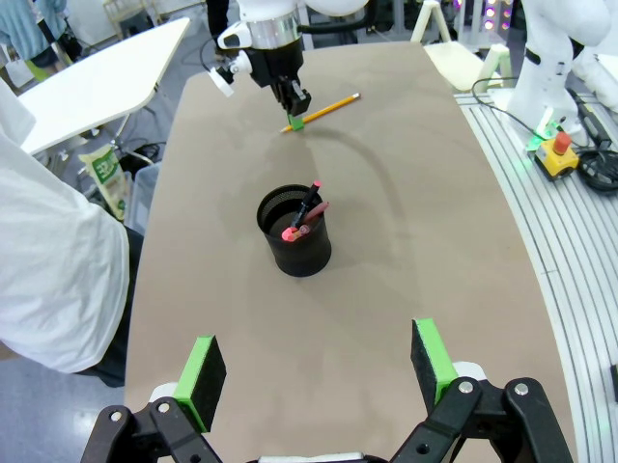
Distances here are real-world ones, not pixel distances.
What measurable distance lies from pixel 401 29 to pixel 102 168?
2.130 m

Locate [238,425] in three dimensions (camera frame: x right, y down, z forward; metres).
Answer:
(-0.090, 0.231, 0.388)

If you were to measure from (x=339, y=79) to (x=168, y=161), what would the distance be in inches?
15.74

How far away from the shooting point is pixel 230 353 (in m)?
0.438

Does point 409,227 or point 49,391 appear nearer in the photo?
point 409,227

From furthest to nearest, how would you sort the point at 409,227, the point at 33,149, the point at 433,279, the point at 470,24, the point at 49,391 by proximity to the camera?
the point at 470,24
the point at 49,391
the point at 33,149
the point at 409,227
the point at 433,279

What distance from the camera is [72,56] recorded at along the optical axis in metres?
2.206

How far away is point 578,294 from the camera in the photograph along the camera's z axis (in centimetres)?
52.5

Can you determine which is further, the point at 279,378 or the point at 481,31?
the point at 481,31

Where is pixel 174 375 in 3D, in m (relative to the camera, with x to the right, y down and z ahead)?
(-0.188, 0.185, 0.430)

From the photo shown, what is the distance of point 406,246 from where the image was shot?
0.483m

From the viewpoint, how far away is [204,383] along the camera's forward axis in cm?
12.0

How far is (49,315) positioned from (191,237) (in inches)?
11.80

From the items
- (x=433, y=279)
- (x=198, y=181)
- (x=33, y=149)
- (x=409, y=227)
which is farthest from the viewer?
(x=33, y=149)

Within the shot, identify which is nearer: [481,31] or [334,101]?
[334,101]

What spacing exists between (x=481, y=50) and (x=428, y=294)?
2.598 m

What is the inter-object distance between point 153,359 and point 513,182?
76.2 cm

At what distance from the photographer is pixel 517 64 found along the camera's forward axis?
2.082 m

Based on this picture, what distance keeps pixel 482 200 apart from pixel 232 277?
1.314ft

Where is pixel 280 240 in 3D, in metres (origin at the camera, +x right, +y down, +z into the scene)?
(-0.036, 0.000, 0.398)

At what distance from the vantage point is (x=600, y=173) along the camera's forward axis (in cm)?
61.5

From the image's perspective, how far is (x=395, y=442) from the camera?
35.5 cm

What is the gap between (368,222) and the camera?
0.513 meters
